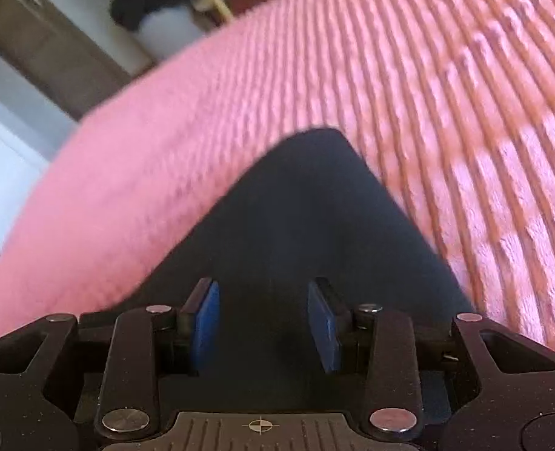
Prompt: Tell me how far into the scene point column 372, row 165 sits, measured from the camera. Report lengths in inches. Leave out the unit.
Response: 10.1

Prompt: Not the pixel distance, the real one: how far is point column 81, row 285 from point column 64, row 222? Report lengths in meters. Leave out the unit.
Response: 0.184

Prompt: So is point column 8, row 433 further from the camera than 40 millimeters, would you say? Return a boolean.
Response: True

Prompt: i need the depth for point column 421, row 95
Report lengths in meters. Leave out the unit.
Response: 0.263

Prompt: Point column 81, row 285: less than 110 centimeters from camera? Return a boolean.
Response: True

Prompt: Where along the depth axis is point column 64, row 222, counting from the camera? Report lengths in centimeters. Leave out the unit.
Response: 59.2

